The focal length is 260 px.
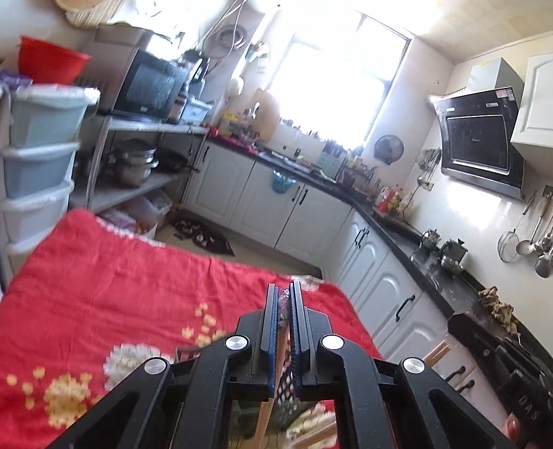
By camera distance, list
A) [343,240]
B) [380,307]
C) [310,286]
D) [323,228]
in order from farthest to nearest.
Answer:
1. [323,228]
2. [343,240]
3. [380,307]
4. [310,286]

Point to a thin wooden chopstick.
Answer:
(264, 420)

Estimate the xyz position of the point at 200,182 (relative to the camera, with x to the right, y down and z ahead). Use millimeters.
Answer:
(-595, -335, 1973)

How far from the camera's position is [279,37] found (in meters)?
2.08

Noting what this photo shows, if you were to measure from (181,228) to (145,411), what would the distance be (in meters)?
1.99

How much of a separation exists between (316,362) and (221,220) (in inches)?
81.13

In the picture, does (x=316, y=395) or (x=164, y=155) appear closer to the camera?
(x=316, y=395)

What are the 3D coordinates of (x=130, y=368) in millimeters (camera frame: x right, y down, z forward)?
(-206, 200, 281)

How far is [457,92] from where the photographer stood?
1850 millimetres

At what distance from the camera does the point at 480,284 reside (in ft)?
3.46

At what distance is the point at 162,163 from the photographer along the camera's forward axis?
5.372 ft

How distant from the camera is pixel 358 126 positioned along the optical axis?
2369 mm

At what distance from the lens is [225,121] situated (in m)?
2.24

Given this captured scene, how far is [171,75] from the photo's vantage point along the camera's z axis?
3.107 feet

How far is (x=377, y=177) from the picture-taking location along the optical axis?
235.5 centimetres

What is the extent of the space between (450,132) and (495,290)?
47.02 inches

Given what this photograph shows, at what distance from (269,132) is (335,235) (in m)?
1.12

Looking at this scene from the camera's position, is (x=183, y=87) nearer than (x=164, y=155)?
Yes
